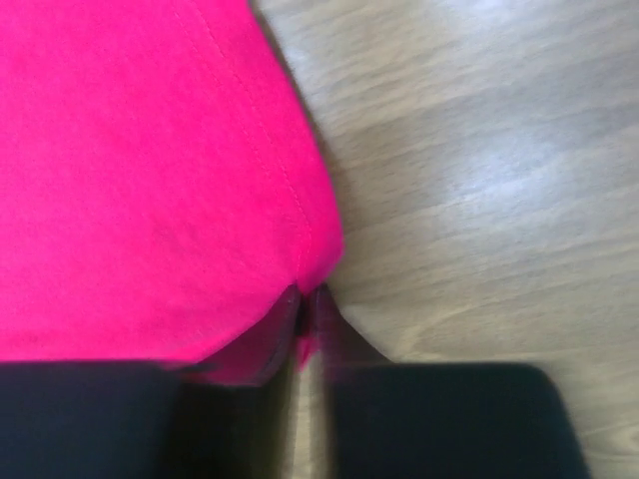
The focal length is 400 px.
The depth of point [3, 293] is 17.3 cm.
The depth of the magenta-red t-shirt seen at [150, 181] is 13.9 cm.
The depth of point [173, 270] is 15.5 cm.
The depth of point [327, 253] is 14.2 cm.
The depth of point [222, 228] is 14.3 cm.
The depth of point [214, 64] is 11.9 cm.
